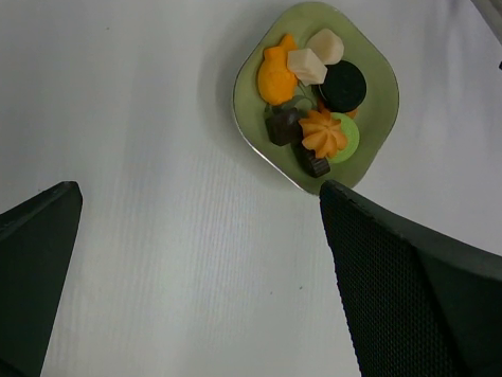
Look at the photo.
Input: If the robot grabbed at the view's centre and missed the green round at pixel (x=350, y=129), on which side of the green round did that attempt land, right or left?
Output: Left.
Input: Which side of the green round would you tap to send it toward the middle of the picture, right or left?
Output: Right.
